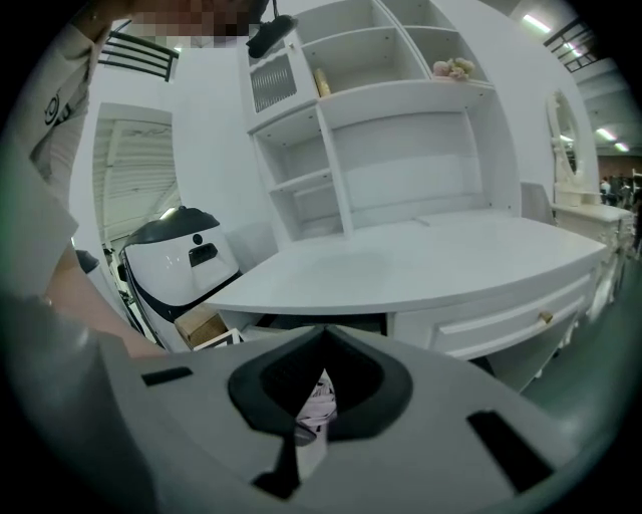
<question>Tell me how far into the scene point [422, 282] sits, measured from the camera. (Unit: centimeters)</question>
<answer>20.6 cm</answer>
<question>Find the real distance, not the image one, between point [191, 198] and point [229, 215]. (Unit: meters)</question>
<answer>0.537 m</answer>
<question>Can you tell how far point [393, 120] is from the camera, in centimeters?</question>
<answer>52.1 cm</answer>
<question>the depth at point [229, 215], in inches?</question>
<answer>37.9 in</answer>
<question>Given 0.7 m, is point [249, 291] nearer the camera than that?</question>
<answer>Yep</answer>
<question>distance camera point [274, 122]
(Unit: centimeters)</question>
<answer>44.0 cm</answer>
